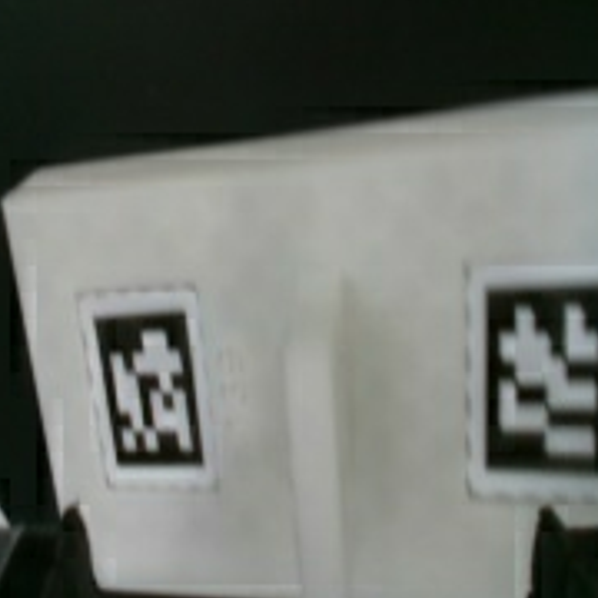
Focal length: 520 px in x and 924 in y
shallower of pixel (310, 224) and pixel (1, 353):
pixel (310, 224)
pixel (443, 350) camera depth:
9.3 cm
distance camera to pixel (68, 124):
11.0 cm
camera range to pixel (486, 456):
9.6 cm
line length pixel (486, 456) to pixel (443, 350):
1.4 cm
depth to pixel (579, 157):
8.2 cm
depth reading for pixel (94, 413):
11.0 cm
